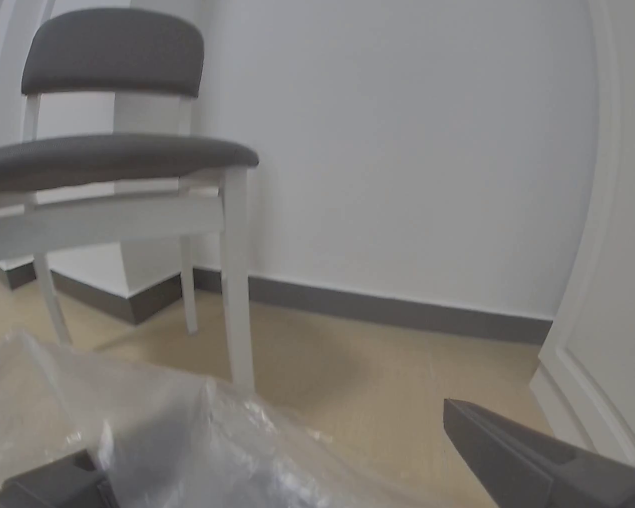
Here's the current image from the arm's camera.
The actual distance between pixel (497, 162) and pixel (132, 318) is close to 107 cm.
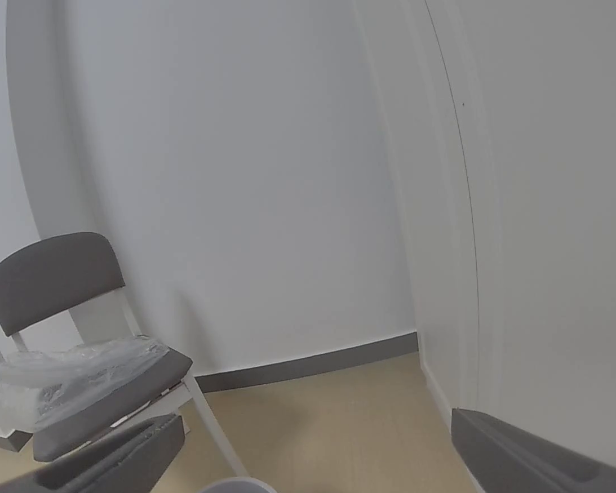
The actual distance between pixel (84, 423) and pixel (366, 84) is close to 114 cm.
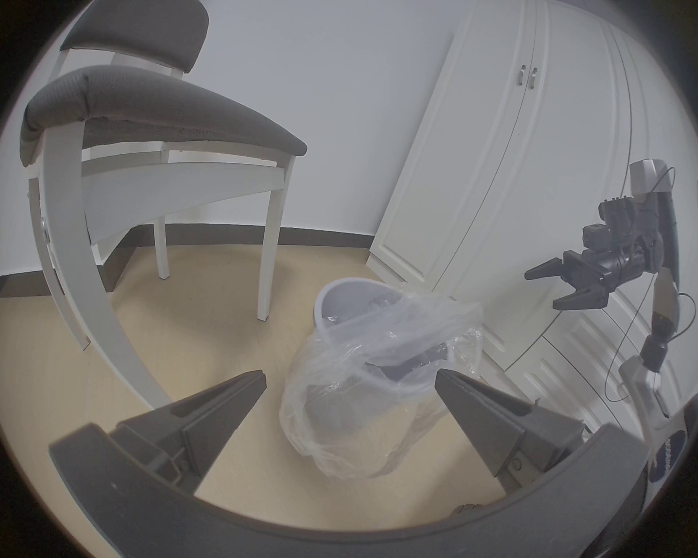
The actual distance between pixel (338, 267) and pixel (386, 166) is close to 63 cm.
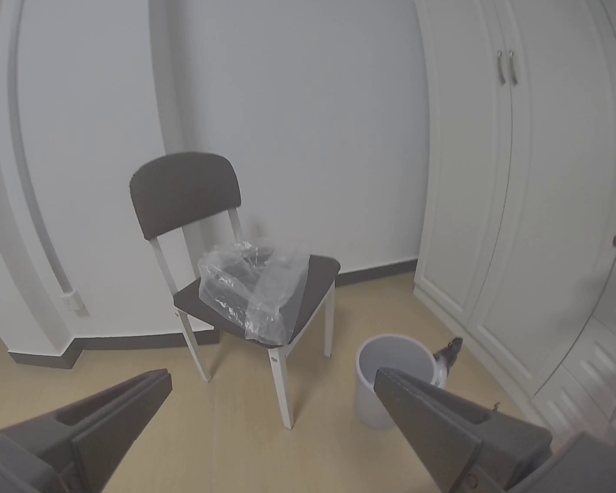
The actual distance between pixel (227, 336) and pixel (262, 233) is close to 52 cm.
